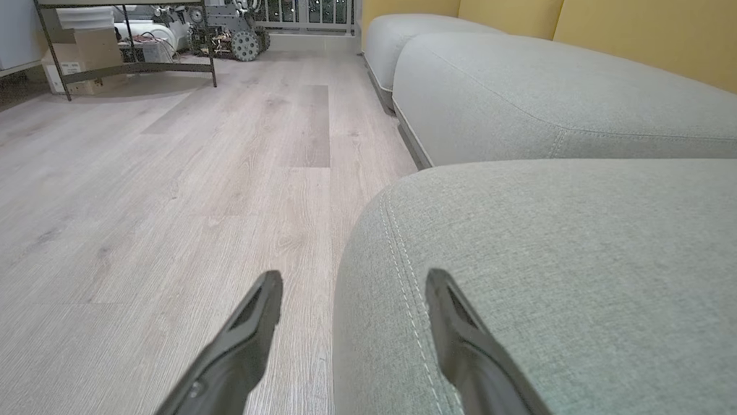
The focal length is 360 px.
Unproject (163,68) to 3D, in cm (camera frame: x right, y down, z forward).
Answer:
(-118.7, -80.6, 206.1)

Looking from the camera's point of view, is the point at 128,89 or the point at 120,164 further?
the point at 128,89

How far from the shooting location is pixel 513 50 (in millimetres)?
1023

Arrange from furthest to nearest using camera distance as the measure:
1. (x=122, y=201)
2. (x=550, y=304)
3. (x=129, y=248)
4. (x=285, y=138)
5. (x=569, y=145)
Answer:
(x=285, y=138), (x=122, y=201), (x=129, y=248), (x=569, y=145), (x=550, y=304)

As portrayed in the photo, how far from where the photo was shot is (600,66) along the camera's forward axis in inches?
32.81

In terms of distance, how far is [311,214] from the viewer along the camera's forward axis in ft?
3.12

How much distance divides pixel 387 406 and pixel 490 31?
1.84 meters

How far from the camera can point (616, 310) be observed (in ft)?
0.60

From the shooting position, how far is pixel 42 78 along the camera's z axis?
2095 mm

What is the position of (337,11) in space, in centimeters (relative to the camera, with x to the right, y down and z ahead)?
(-31.0, -193.0, 363.6)

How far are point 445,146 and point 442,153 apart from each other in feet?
0.06

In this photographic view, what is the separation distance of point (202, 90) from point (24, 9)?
873 millimetres

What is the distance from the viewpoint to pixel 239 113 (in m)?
1.70

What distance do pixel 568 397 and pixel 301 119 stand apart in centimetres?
163.6

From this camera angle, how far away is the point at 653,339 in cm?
16.8

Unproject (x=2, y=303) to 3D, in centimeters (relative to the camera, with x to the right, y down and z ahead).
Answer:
(-68.7, 17.8, 62.1)

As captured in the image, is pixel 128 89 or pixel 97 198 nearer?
pixel 97 198

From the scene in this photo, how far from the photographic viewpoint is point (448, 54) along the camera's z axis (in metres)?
1.03

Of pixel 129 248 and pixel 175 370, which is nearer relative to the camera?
pixel 175 370

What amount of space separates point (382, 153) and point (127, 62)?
189.1cm

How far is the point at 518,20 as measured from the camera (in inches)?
69.18

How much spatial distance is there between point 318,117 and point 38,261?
1199mm

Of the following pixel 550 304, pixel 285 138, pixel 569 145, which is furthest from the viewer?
pixel 285 138
